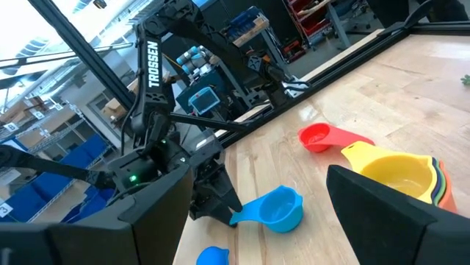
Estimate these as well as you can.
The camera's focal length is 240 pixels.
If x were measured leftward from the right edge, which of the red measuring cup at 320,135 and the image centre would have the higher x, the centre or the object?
the centre
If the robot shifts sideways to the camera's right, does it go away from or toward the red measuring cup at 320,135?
toward
